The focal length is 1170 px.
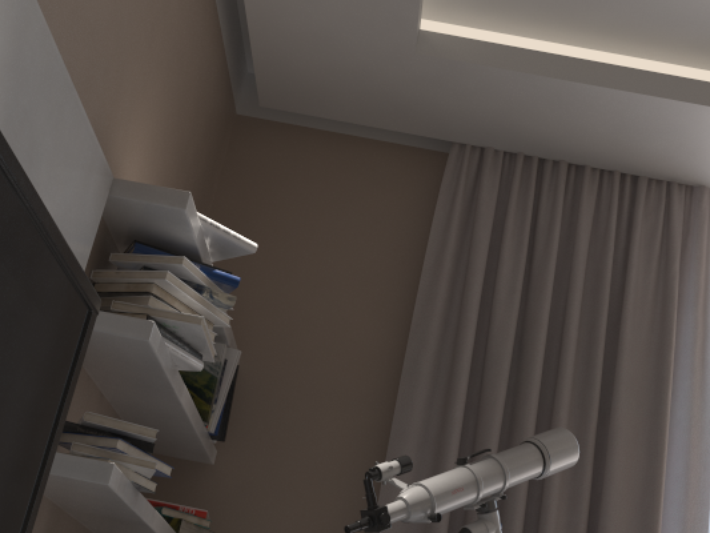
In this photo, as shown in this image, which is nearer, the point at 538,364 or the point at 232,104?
the point at 538,364

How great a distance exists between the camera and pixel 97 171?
265 centimetres

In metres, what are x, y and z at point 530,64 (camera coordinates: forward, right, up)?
(3.70, 0.56, 0.64)

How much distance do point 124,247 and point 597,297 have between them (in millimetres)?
1691

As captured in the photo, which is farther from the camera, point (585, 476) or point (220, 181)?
point (220, 181)

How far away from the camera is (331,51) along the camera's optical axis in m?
3.81

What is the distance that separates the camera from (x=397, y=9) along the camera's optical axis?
3516mm

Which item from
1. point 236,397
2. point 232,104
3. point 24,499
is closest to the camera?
point 24,499

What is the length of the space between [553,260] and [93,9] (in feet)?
6.47

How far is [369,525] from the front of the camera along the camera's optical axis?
9.35 ft

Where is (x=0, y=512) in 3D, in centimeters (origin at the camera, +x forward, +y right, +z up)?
(201, -60, -41)

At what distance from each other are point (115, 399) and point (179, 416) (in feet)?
0.60

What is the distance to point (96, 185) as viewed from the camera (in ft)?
8.73

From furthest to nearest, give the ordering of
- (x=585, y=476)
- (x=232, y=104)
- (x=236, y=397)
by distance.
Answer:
(x=232, y=104) → (x=236, y=397) → (x=585, y=476)

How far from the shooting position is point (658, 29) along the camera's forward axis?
3639 millimetres

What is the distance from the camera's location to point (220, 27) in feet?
12.5

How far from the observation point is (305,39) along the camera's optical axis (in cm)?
378

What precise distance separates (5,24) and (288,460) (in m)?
2.19

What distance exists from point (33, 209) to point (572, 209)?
103 inches

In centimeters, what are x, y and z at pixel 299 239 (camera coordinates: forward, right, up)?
(417, -20, 10)

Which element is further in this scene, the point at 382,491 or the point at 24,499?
the point at 382,491

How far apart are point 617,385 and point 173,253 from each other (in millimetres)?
1611

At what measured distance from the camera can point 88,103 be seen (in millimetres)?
2642
